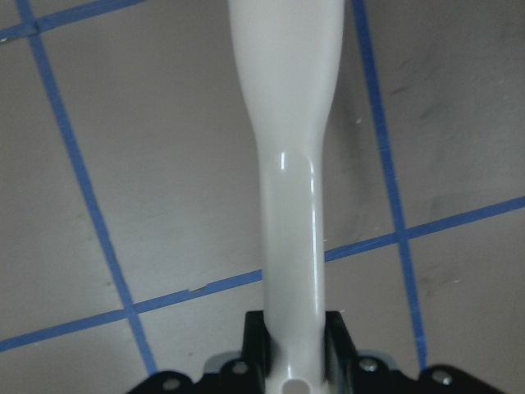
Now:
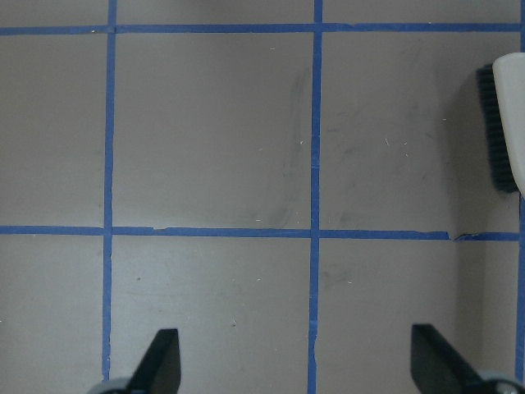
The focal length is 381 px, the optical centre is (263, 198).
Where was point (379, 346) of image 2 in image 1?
[505, 340]
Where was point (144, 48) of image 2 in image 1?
[87, 44]
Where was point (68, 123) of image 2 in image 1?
[19, 189]
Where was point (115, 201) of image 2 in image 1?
[126, 272]
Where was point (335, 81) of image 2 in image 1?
[385, 17]
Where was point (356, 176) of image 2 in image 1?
[441, 145]
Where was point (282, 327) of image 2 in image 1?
[386, 354]
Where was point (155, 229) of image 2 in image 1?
[192, 291]
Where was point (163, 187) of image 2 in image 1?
[185, 236]
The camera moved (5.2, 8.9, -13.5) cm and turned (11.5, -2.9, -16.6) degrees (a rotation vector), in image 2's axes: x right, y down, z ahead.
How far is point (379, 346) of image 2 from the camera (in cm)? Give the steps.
Match in image 1: (505, 340)
Lens distortion: small
With the camera's turn undone = (505, 340) rotated by (-11.5, 2.9, 16.6) degrees = (494, 522)
Parallax in y = 522 - 346 = 176 px
Pixels from centre = 522 - 198 = 324 px
Depth = (focal length * move down - pixels from centre * move ahead) / parallax = (381 * 8.9 - 324 * (-13.5)) / 176 = (3390.9 - (-4374)) / 176 = 7764.9 / 176 = 44.1 cm
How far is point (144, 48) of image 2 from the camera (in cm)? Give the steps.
Match in image 1: (87, 44)
Lens distortion: small
With the camera's turn undone = (87, 44) rotated by (-11.5, 2.9, 16.6) degrees = (157, 92)
Parallax in y = 92 - 48 = 44 px
Pixels from centre = 92 - 198 = -106 px
Depth = (focal length * move down - pixels from centre * move ahead) / parallax = (381 * 8.9 - (-106) * (-13.5)) / 44 = (3390.9 - 1431) / 44 = 1959.9 / 44 = 44.5 cm
